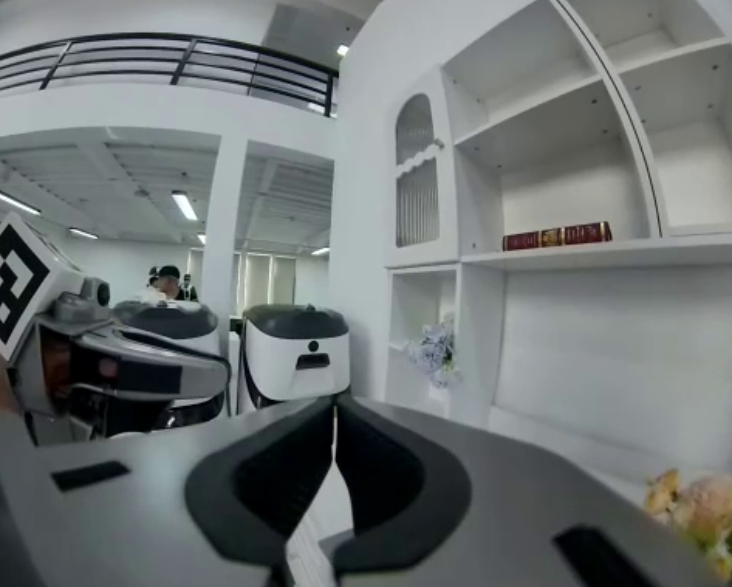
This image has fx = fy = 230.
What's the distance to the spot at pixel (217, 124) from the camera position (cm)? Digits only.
137.2
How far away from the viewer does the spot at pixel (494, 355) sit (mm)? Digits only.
666
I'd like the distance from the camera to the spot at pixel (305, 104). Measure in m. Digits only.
2.003
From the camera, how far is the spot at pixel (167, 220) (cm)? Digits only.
357.2
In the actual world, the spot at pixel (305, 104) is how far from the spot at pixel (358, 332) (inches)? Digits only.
94.0
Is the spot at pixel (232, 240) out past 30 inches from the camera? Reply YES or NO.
YES
